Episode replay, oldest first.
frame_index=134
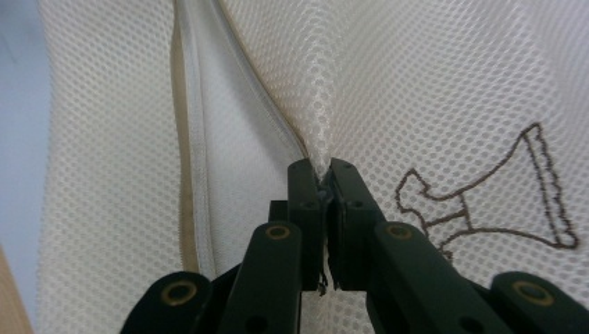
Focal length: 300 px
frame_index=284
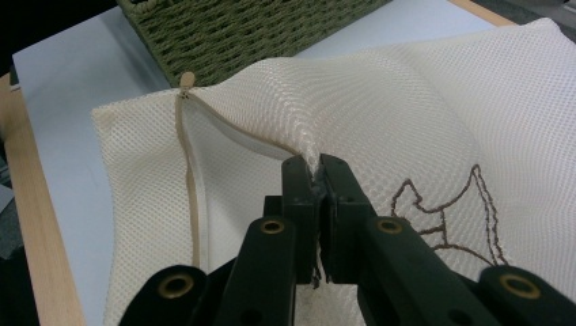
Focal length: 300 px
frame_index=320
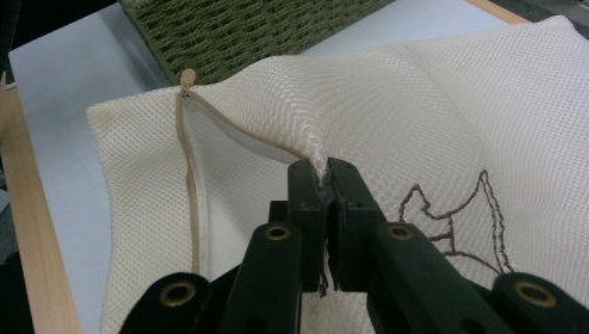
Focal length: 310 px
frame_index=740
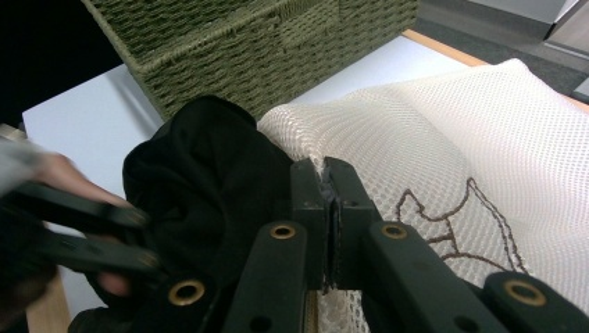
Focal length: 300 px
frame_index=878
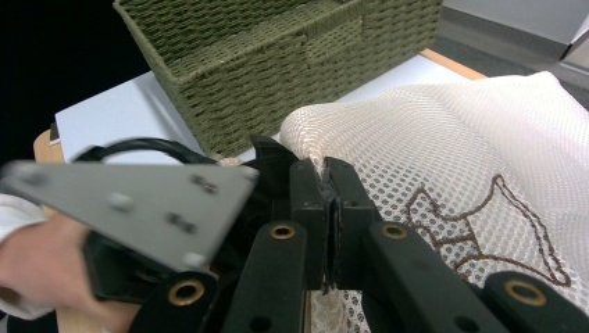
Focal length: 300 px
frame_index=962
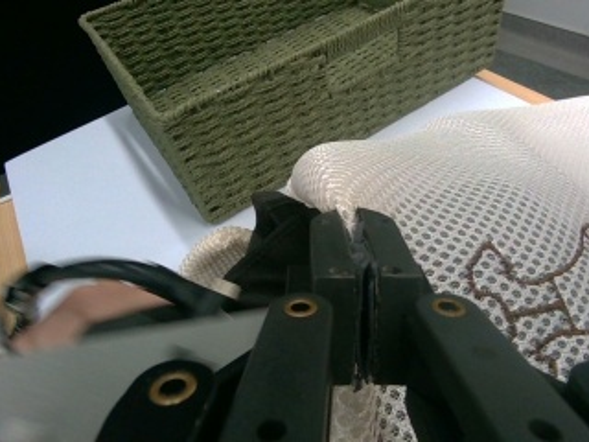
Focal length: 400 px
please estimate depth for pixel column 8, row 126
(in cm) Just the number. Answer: 102.9
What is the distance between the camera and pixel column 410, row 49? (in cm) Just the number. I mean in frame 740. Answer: 41.2
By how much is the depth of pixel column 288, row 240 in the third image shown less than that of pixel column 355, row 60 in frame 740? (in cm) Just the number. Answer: 33.3
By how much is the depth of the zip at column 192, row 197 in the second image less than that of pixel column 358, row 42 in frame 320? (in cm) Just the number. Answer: 9.7
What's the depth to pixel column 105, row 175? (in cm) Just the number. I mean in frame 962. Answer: 45.4
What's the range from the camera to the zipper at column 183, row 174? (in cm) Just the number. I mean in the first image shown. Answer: 14.8
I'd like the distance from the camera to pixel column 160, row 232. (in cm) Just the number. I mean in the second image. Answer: 23.9
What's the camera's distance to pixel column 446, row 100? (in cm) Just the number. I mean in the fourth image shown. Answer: 30.4
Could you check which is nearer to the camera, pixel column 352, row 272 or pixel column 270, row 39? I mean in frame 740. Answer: pixel column 352, row 272
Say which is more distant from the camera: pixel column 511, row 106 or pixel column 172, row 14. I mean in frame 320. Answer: pixel column 511, row 106
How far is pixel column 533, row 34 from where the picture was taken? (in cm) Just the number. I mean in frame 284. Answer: 30.5
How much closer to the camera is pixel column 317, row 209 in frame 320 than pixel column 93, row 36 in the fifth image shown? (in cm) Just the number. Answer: 74.9
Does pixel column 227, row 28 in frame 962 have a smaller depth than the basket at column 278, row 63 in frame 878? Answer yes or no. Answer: no
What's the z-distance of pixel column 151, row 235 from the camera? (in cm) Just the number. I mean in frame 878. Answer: 10.9
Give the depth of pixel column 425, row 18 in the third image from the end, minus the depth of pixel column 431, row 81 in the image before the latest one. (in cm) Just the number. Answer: 123.4
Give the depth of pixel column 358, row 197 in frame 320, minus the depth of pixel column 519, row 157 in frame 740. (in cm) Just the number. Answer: -18.1
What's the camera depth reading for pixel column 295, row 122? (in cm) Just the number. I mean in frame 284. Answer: 15.3
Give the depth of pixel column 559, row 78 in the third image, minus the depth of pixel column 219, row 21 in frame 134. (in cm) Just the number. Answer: 11.3
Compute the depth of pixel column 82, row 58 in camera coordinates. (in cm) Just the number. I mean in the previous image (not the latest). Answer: 84.9
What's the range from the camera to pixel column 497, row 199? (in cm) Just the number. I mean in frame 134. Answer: 13.9
